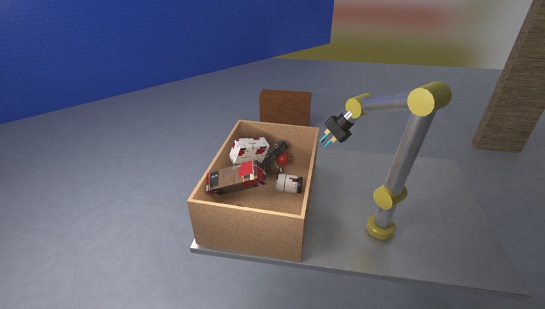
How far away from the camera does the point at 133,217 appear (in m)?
2.268

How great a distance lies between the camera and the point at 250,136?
1.543m

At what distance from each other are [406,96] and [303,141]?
2.114ft

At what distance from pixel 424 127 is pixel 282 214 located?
50.2 cm

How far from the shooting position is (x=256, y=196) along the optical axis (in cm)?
136.9

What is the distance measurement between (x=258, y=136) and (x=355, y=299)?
3.576 feet

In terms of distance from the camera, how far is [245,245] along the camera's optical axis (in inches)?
43.28

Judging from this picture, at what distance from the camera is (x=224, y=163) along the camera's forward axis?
134.0cm

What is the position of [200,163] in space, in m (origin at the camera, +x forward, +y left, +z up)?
(2.841, 0.670, -0.081)

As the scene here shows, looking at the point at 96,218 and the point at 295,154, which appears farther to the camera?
the point at 96,218

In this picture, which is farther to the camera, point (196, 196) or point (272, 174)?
point (272, 174)

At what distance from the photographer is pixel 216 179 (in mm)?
1122

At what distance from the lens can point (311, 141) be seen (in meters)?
1.484

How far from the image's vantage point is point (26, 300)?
1740 millimetres

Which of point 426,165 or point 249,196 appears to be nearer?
point 249,196

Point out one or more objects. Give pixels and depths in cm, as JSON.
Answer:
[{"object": "box", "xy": [274, 152], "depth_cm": 137.1}, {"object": "jar", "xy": [288, 183], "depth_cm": 134.1}]

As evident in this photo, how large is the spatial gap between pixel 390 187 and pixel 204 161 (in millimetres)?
2094

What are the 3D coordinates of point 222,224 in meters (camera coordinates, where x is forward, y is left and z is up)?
(1.060, 0.174, -0.243)
